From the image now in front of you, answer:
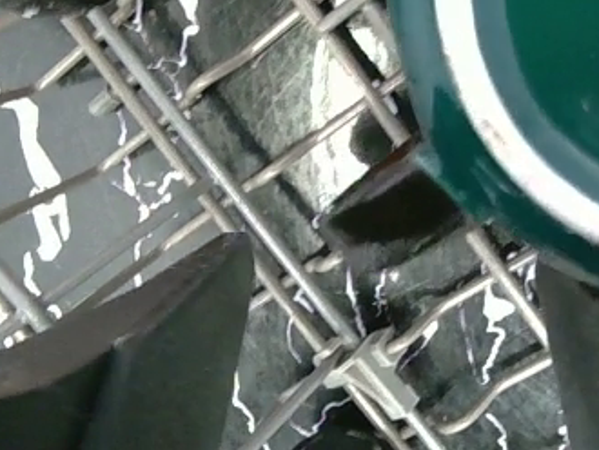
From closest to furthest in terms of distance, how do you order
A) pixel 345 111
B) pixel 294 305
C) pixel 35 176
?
1. pixel 345 111
2. pixel 294 305
3. pixel 35 176

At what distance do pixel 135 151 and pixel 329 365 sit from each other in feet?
0.277

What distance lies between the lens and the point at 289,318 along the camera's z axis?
21.7 centimetres

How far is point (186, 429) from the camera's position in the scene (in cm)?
11.4

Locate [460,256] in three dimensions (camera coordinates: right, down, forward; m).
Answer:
(0.044, 0.009, 0.192)

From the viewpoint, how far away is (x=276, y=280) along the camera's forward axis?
0.208 m

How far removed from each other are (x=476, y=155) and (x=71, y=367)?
0.052m

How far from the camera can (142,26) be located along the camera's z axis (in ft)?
0.652

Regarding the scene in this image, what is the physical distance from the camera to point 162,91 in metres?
0.189

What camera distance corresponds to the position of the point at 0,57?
8.62 inches

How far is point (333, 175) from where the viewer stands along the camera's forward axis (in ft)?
0.644

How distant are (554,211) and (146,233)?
163 millimetres

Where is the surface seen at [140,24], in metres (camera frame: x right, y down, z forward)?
(-0.043, -0.055, 0.199)

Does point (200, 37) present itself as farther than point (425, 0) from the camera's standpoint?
Yes

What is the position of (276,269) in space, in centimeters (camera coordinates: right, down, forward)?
(-0.6, 1.3, 21.0)

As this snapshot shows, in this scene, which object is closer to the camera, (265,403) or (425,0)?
(425,0)

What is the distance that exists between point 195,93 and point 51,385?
0.128 meters

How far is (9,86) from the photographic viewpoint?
0.221m

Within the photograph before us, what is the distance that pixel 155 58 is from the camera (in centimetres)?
20.1

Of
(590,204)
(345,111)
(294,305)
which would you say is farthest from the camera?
(294,305)

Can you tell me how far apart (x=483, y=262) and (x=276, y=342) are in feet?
0.230

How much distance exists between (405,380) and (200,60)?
0.355ft

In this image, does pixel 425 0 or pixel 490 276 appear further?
pixel 490 276
